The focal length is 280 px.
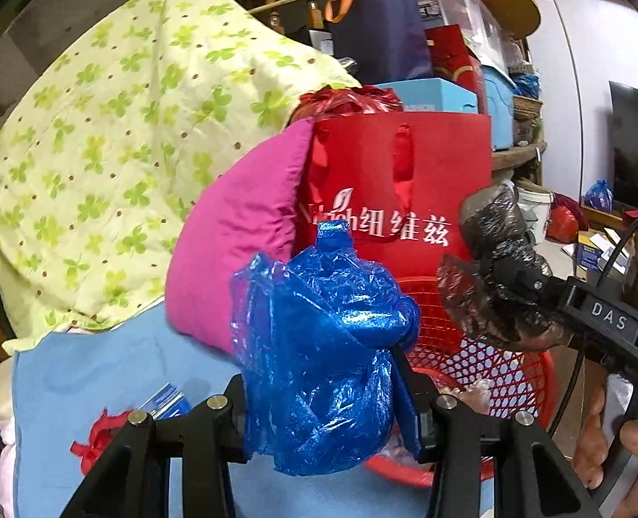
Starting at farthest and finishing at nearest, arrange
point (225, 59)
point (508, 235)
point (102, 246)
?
point (102, 246)
point (225, 59)
point (508, 235)

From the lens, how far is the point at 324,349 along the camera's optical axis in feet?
0.281

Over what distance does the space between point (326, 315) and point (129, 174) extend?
1.033 meters

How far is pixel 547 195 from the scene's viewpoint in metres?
1.250

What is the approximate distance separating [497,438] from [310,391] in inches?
2.51

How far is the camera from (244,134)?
24.96 inches

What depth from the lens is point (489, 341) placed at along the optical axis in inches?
5.85

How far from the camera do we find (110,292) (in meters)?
0.681

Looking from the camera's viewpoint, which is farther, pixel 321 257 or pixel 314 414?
pixel 321 257

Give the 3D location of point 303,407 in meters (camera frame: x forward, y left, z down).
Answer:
(0.079, 0.005, 0.048)

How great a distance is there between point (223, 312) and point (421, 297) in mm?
275

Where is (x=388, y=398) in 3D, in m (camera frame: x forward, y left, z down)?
(0.084, -0.024, 0.048)

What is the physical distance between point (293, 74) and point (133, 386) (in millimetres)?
758

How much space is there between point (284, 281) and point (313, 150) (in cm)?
34.3

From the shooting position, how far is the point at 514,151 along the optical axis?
3.040ft

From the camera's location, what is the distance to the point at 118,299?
0.695m

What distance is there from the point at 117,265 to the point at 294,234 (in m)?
0.693

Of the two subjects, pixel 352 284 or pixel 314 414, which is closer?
pixel 314 414

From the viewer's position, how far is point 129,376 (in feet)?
1.349

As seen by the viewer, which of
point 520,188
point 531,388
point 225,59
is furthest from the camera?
point 520,188

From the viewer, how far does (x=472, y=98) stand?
55.7 centimetres

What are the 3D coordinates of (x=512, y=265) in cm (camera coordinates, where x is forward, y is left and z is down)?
(14.9, -12.8, 0.2)

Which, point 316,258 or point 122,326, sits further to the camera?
point 122,326
